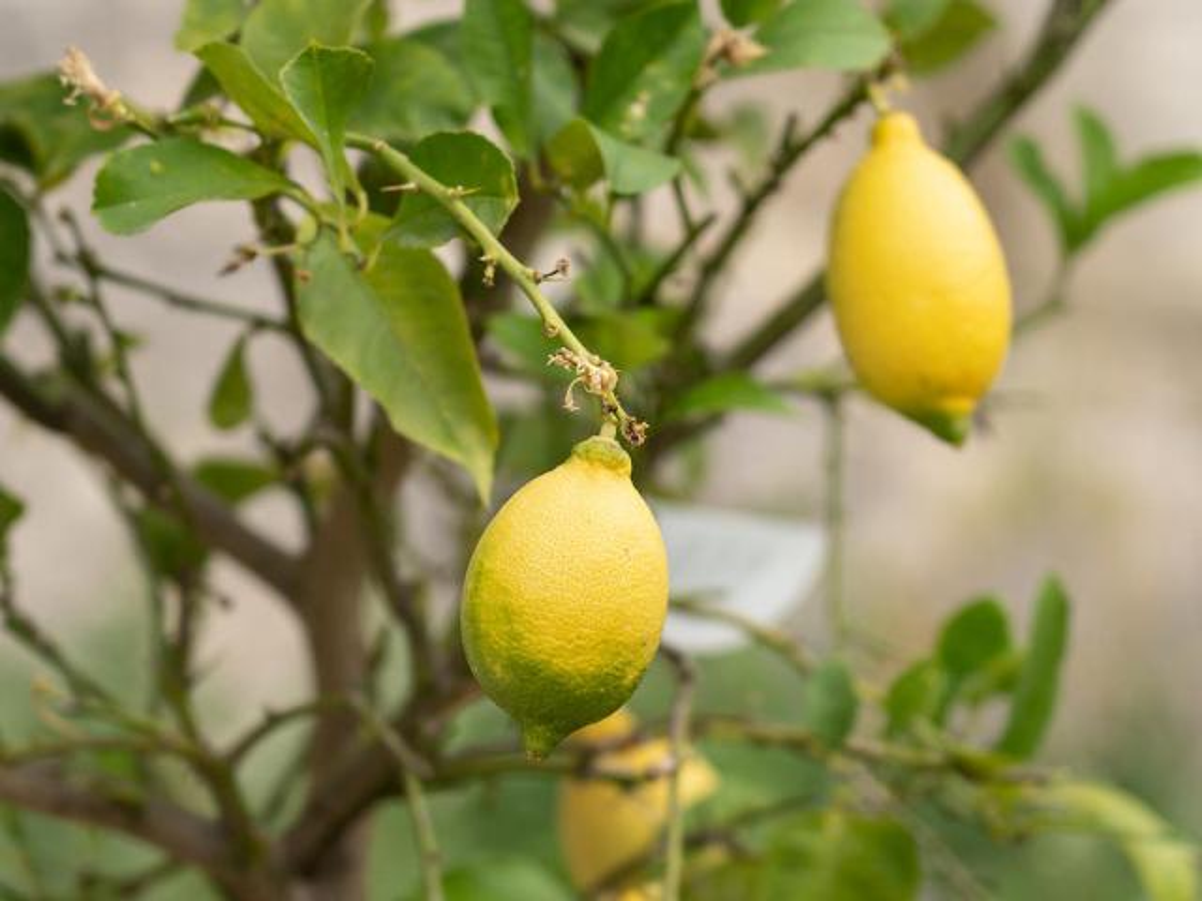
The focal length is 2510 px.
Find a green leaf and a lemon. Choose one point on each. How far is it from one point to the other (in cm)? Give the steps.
Green leaf: pixel (404, 346), depth ~ 66.1 cm
Lemon: pixel (917, 282), depth ~ 71.4 cm
Offset in the image plane ~ 14.3 cm
Depth offset = 71.4 - 66.1 = 5.3 cm
Total distance = sqrt(offset in the image plane**2 + depth offset**2) = sqrt(14.3**2 + 5.3**2) = 15.3 cm
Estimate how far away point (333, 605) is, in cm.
102.9
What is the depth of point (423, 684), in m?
0.909
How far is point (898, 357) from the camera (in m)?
0.717
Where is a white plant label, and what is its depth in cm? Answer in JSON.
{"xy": [737, 569], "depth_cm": 101.4}
